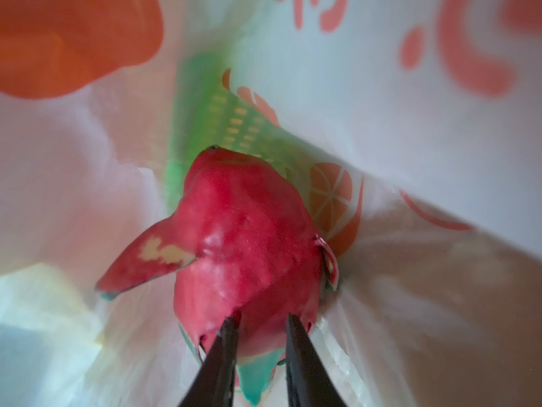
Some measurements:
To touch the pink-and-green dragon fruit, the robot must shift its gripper 7 mm left, 30 mm up and 14 mm forward.
